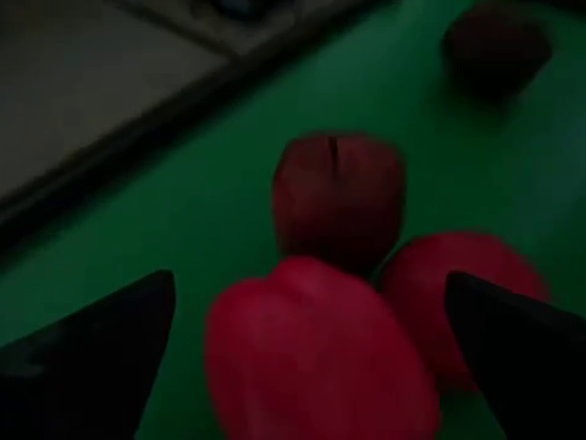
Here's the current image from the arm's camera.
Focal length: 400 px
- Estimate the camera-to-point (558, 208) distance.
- 10.2 in
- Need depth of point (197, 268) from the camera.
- 8.7 in
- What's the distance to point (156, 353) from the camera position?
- 3.6 in
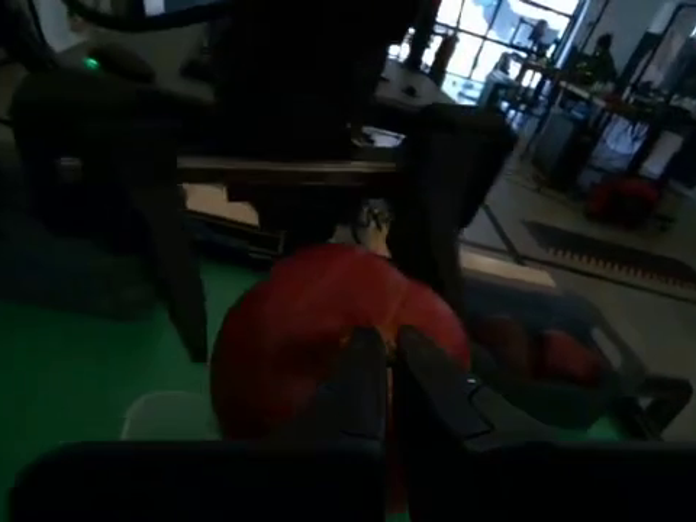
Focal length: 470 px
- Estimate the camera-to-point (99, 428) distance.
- 12.9 in
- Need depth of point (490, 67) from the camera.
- 195.4 in
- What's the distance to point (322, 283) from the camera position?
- 4.8 in
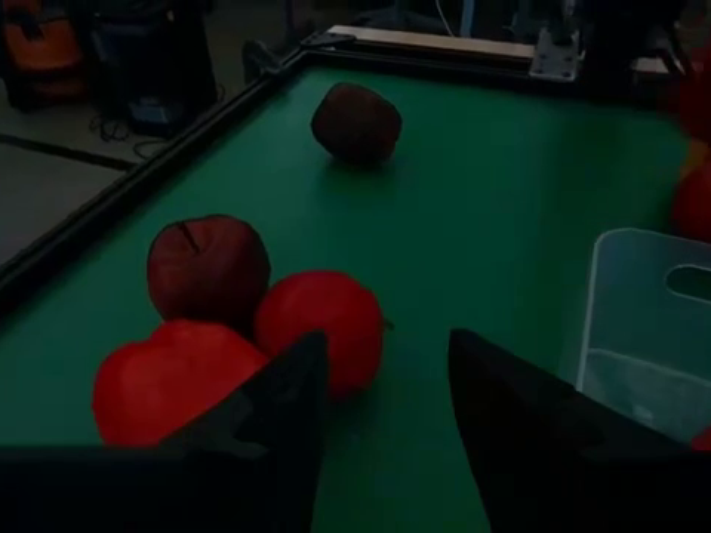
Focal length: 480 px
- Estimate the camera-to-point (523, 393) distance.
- 2.9 in
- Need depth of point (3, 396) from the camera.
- 10.6 in
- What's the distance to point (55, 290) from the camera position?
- 13.0 in
